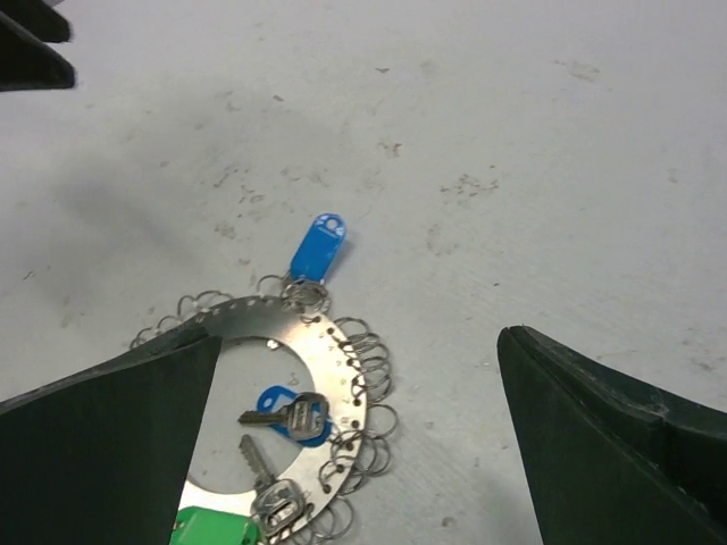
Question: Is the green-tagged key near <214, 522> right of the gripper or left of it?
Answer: In the photo, the green-tagged key near <214, 522> is found to the left of the gripper.

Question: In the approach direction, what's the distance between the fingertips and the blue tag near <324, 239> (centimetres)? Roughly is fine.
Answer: The axial distance from the jaws to the blue tag near <324, 239> is 13 cm.

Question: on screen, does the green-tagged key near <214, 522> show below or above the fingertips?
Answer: The green-tagged key near <214, 522> appears below the fingertips in the picture.

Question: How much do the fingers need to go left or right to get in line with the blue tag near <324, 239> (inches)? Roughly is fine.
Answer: With respect to the gripper tips, the lateral displacement of the blue tag near <324, 239> is 1 in left.

